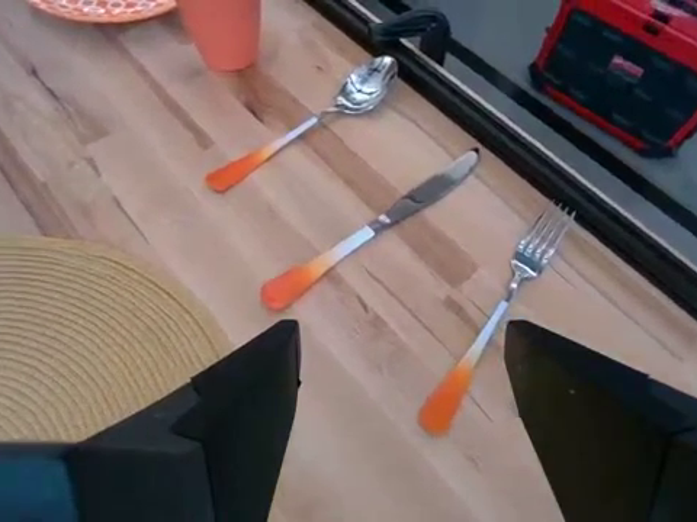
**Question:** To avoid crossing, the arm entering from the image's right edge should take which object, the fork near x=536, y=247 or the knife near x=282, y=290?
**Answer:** the fork

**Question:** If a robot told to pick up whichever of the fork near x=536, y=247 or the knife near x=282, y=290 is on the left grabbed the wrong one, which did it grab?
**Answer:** the fork

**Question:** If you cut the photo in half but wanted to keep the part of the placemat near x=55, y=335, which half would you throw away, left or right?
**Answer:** right

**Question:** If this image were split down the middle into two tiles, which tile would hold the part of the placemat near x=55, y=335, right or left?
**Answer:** left

